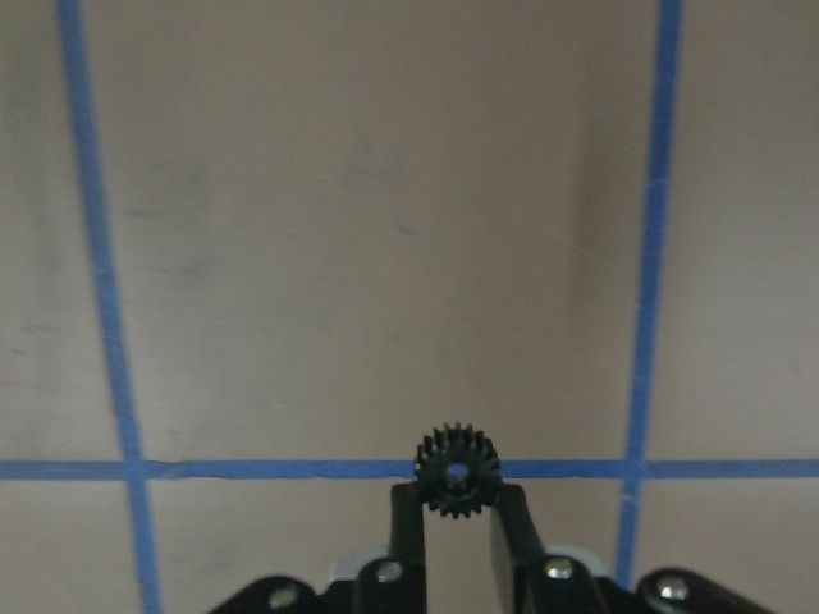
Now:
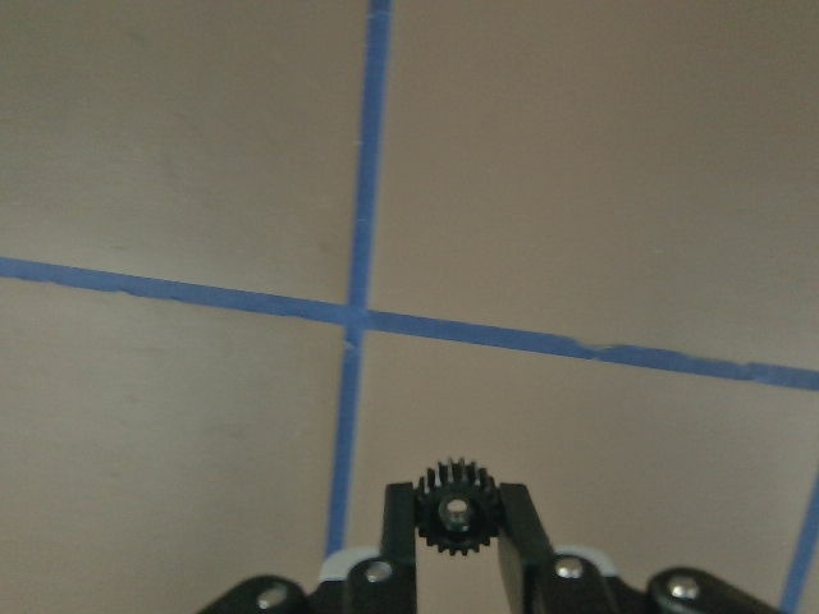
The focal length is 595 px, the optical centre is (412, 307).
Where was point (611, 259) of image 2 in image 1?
out of view
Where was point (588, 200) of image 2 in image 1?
out of view
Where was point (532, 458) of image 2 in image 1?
out of view
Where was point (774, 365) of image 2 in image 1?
out of view
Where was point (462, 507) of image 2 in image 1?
moved
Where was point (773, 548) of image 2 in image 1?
out of view
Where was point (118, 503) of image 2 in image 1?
out of view
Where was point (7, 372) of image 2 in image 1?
[332, 568]
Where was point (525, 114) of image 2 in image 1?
out of view
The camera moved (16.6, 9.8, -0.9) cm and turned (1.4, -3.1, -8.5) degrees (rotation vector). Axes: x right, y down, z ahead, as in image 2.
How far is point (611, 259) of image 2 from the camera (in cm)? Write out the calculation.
Same point in image 1: out of view, so can't triangulate
Depth by eye ≈ 27.4 cm
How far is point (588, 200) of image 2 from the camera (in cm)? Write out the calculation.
Same point in image 1: out of view, so can't triangulate
Depth by eye ≈ 26.9 cm
